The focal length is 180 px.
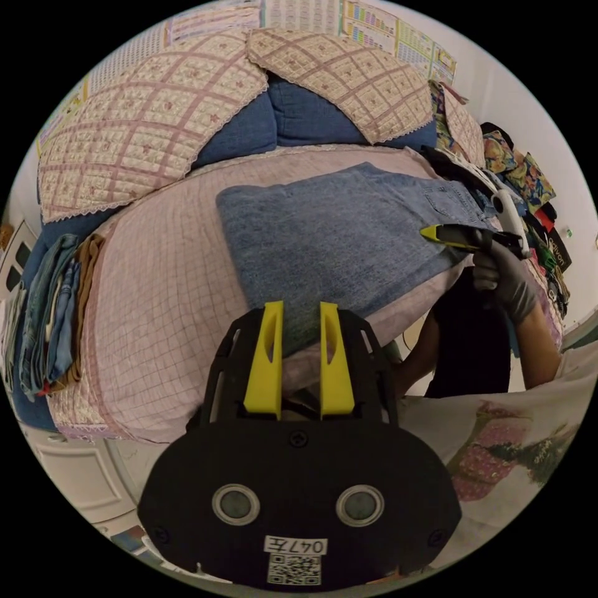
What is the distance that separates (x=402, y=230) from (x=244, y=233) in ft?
1.220

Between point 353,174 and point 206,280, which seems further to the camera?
point 353,174

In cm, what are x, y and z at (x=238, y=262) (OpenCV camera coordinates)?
(-11.6, -7.7, 30.5)

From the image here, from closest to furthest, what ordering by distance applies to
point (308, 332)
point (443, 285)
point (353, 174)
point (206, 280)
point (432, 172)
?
1. point (308, 332)
2. point (206, 280)
3. point (443, 285)
4. point (353, 174)
5. point (432, 172)

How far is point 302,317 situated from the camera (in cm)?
26.8

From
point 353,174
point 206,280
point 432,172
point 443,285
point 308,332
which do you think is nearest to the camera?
point 308,332

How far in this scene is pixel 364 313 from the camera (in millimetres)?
286

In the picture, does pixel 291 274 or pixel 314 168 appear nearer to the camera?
pixel 291 274

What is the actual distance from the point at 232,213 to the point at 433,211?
612 millimetres

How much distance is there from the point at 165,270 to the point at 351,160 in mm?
780

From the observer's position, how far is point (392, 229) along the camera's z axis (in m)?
0.369

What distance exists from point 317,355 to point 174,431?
13.31 inches

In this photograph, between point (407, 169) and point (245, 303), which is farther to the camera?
point (407, 169)

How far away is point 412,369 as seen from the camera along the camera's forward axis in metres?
0.681

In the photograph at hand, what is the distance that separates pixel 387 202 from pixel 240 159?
1.971 ft

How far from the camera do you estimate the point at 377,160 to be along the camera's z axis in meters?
0.612

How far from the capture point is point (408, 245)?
0.353 meters

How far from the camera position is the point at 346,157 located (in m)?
0.589

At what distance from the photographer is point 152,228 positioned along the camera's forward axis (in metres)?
0.371

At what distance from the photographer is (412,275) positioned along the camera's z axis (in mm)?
322

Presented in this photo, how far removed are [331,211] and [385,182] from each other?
311 mm

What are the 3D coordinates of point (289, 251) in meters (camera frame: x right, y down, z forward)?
(-0.022, -0.098, 0.320)

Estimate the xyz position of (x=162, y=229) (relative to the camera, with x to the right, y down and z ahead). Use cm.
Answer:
(-38.6, -20.7, 36.9)
